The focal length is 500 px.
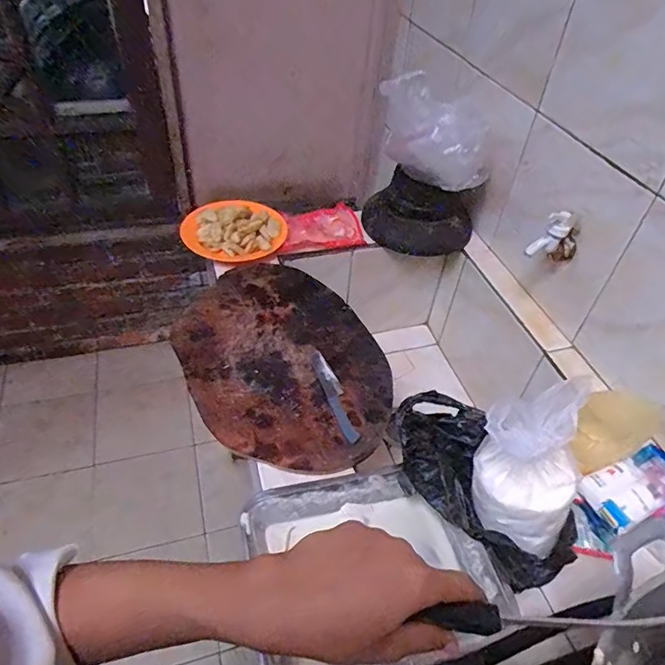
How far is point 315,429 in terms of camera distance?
0.722 metres

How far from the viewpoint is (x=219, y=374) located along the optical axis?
0.778 m

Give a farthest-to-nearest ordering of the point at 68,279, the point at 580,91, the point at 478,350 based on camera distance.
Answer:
1. the point at 68,279
2. the point at 478,350
3. the point at 580,91

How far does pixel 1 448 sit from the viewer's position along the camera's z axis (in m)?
1.592

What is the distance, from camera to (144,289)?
178.7 cm

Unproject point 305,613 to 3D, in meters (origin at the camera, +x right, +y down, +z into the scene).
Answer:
(-0.015, 0.152, 0.272)

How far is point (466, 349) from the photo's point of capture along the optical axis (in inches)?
47.12

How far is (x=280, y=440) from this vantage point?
70.7 cm

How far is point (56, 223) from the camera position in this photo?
1.506 meters

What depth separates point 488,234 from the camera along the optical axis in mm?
1086

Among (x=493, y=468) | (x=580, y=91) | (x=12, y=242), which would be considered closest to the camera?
(x=493, y=468)

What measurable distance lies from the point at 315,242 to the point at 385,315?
0.293 meters

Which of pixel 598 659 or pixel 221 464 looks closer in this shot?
pixel 598 659

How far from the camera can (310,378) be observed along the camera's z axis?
788 millimetres

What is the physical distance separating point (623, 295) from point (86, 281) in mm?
1579

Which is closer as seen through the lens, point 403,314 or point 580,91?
point 580,91

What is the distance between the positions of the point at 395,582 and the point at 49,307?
1793 mm

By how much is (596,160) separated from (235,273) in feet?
2.113

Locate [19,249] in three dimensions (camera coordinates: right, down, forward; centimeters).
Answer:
(-96.3, -25.4, 154.9)

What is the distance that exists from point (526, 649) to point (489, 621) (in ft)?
0.918

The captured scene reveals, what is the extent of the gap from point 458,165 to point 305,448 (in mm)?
596

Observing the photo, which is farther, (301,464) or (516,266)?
(516,266)

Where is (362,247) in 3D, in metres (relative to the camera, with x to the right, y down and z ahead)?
(0.067, -0.190, 1.122)
